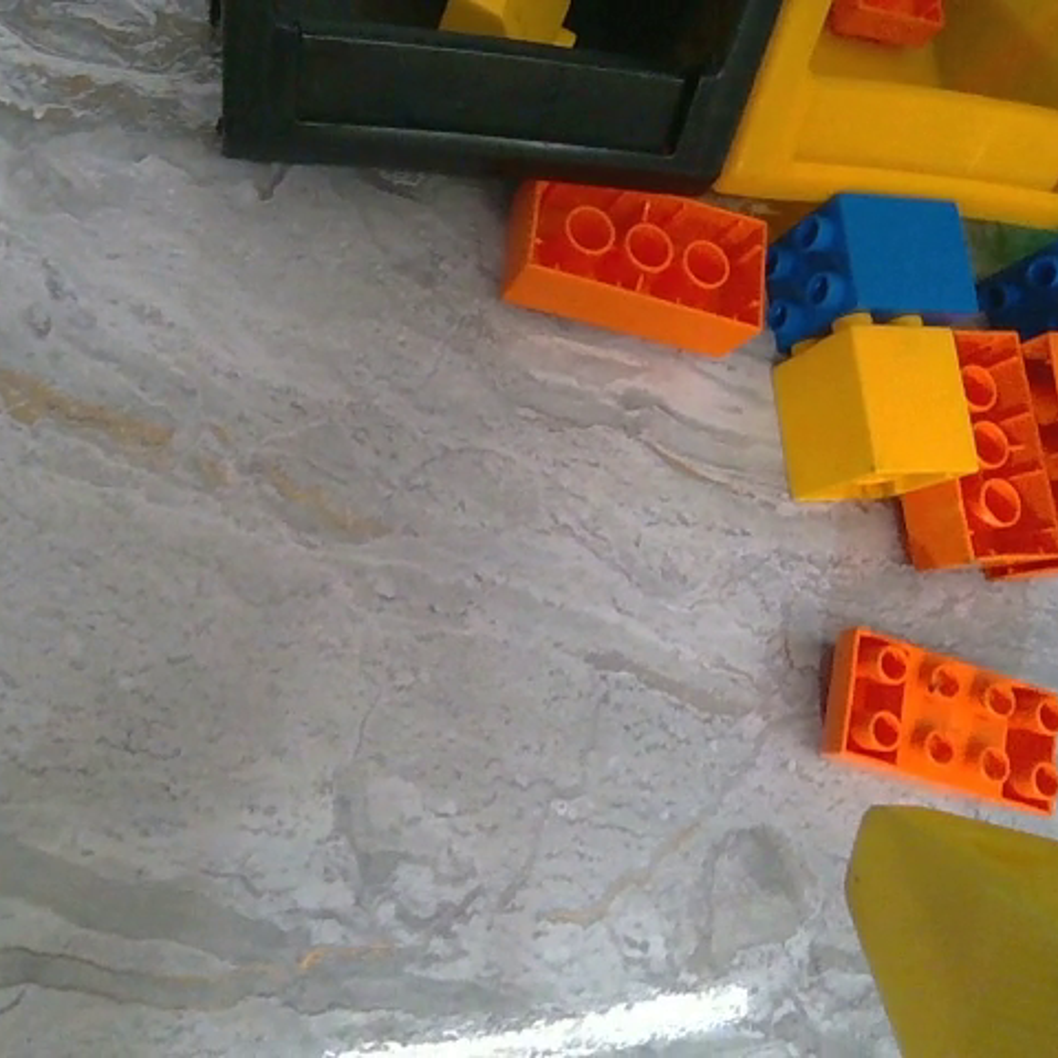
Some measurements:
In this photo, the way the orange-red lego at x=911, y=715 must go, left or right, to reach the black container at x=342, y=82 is left.
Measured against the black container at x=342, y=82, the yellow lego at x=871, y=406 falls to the right in the image.
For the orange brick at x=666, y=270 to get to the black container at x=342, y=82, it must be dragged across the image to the left.
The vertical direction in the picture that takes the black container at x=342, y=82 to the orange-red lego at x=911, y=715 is down.
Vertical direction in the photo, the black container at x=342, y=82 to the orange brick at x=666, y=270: down.
